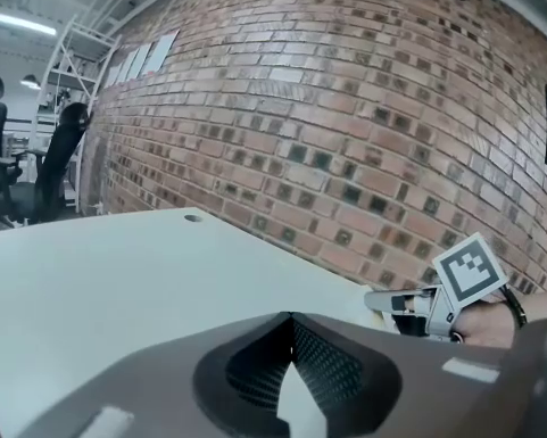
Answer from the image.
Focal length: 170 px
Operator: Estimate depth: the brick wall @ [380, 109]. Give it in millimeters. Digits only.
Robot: 384
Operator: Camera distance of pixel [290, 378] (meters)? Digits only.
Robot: 0.158
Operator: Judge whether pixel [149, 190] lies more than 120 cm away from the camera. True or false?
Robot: False.
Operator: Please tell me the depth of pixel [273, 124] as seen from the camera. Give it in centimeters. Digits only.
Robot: 50.4
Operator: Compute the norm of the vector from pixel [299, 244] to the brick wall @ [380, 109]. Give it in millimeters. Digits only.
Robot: 462
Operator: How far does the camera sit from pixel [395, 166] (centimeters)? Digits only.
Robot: 38.9
